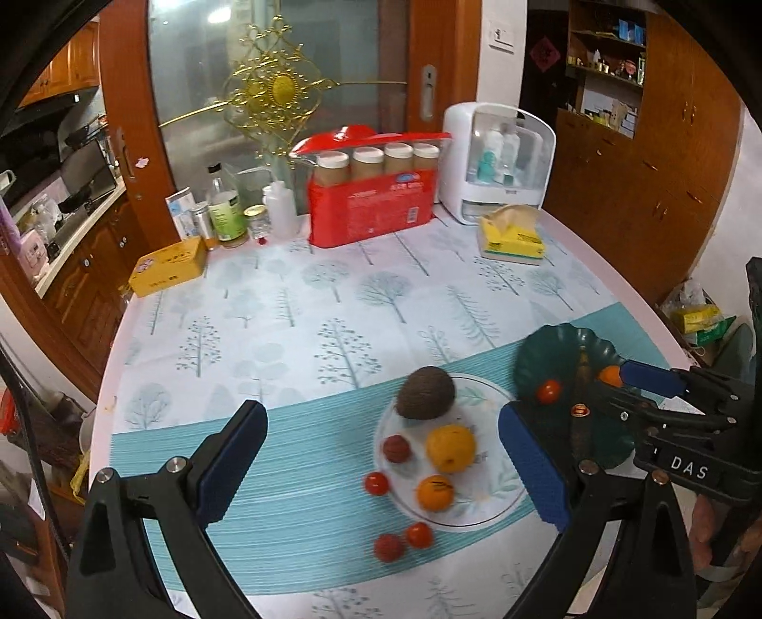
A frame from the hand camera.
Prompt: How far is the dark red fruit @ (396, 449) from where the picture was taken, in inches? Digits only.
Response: 11.3

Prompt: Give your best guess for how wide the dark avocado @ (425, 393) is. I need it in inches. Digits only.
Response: 2.4

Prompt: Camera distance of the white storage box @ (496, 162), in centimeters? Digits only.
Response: 58.6

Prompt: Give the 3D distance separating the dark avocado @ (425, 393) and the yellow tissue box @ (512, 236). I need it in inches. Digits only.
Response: 15.4

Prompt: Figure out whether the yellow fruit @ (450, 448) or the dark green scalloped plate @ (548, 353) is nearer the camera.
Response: yellow fruit

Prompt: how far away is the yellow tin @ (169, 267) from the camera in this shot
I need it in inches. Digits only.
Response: 18.9

